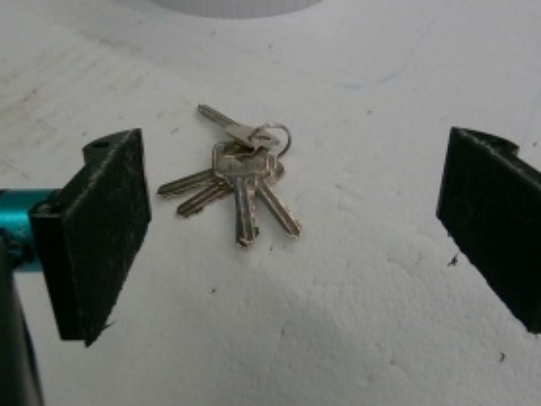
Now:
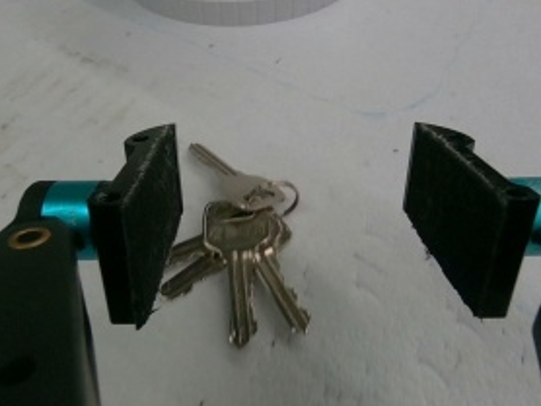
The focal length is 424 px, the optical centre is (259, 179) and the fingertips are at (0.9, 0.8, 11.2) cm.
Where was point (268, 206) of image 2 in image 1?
[266, 147]
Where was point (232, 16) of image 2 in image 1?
[231, 9]
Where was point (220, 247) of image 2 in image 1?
[227, 175]
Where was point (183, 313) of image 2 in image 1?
[197, 225]
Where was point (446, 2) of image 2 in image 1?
[411, 5]
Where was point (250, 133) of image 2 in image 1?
[248, 97]
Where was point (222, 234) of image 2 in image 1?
[229, 165]
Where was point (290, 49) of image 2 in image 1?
[281, 37]
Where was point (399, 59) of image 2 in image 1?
[372, 46]
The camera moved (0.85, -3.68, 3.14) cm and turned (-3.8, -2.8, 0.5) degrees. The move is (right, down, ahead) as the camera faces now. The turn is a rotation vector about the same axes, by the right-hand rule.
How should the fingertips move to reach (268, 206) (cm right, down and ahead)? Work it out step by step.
Same point in image 1: (266, 147)
Lens distortion: small
Without the rotation = (266, 147) rotated by (3.8, 2.8, -0.5) degrees = (286, 118)
Parallax in y = 118 - 206 = -88 px
Pixels from centre = 118 - 179 = -61 px
Depth = (focal length · move down - pixels from centre · move ahead) / parallax = (424 · (-3.68) - (-61) · 3.14) / (-88) = (-1560.32 - (-191.54)) / (-88) = -1368.78 / (-88) = 15.6 cm
Right of the camera = (x - centre x) · depth / focal length = (268 - 259) · 15.6 / 424 = 0.3 cm
Down from the camera = (y - centre y) · depth / focal length = (206 - 179) · 15.6 / 424 = 1.0 cm
Offset = (right, down, depth) - fingertips = (0.3, 1.0, 15.6) - (0.9, 0.8, 11.2) = (-0.6, 0.2, 4.4) cm
Between the fingers? no
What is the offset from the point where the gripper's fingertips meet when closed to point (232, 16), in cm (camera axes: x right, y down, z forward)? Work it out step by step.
Same point in image 1: (231, 9)
Lens distortion: small
Without the rotation = (231, 9) rotated by (3.8, 2.8, -0.5) degrees = (250, -24)
Parallax in y = -24 - 16 = -40 px
Pixels from centre = -24 - 179 = -203 px
Depth = (focal length · move down - pixels from centre · move ahead) / parallax = (424 · (-3.68) - (-203) · 3.14) / (-40) = (-1560.32 - (-637.42)) / (-40) = -922.9 / (-40) = 23.1 cm
Right of the camera = (x - centre x) · depth / focal length = (232 - 259) · 23.1 / 424 = -1.5 cm
Down from the camera = (y - centre y) · depth / focal length = (16 - 179) · 23.1 / 424 = -8.9 cm
Offset = (right, down, depth) - fingertips = (-1.5, -8.9, 23.1) - (0.9, 0.8, 11.2) = (-2.4, -9.7, 11.9) cm
Between the fingers? no
